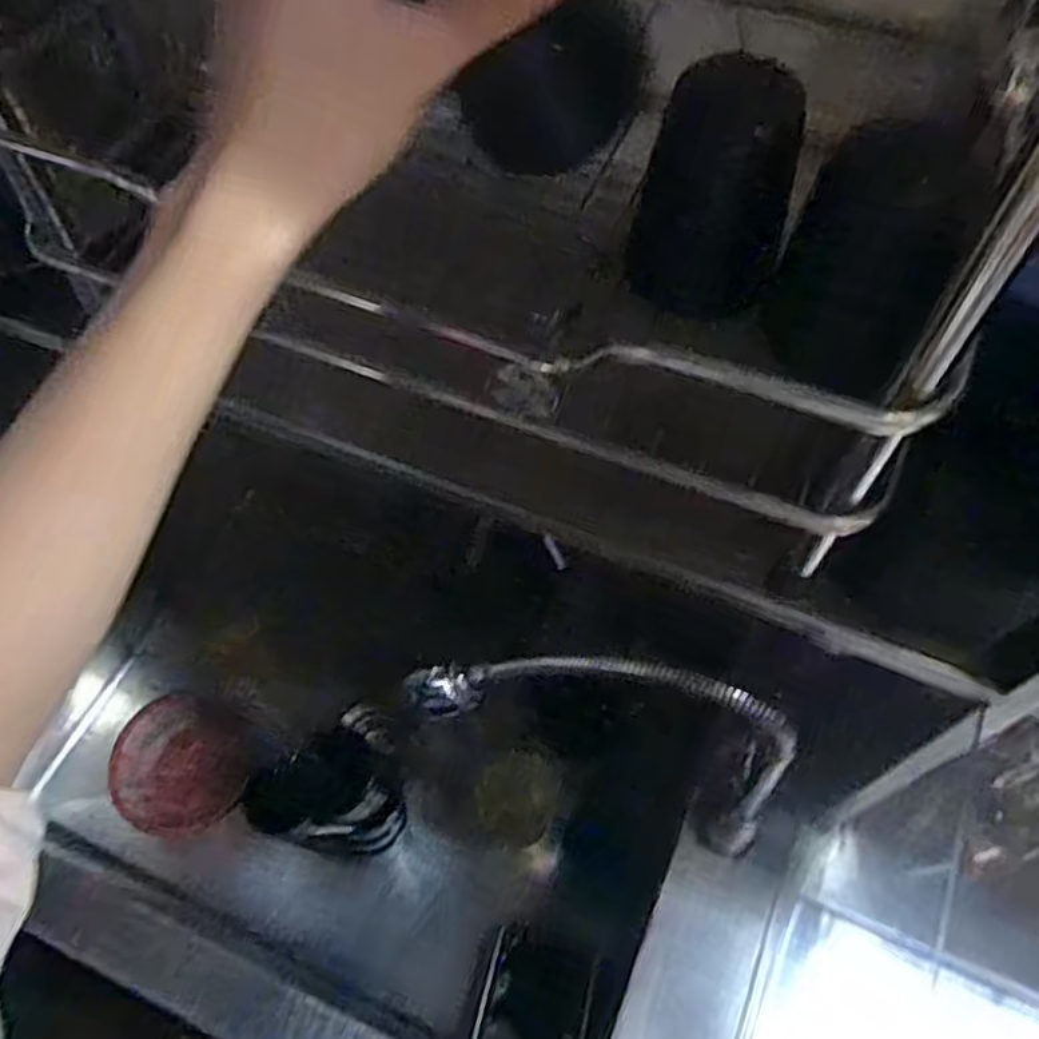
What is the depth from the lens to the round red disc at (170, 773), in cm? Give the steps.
Edge pixels: (107, 767), (252, 768)
True size parallel to the image plane ≈ 17.5 cm
Size in pixels = √((252 − 107)² + (768 − 767)²) = 145 px
Focal length ≈ 840 px
Depth = focal length × true size / size in pixels = 840 × 17.5 / 145 = 101.4 cm
